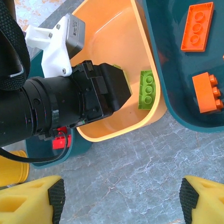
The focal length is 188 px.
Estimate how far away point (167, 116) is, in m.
0.29
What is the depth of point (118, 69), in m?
0.24
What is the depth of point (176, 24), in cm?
28.8
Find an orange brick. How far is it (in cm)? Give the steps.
Position in the image: (205, 92)
Edge pixels: (203, 73), (212, 111)
Span in the image = sqrt((212 - 203)^2 + (111 - 73)^2) = 39 px
Actual span ≈ 4.9 cm
Depth = focal length * actual span / span in the image = 188 * 4.9 / 39 = 23.6 cm
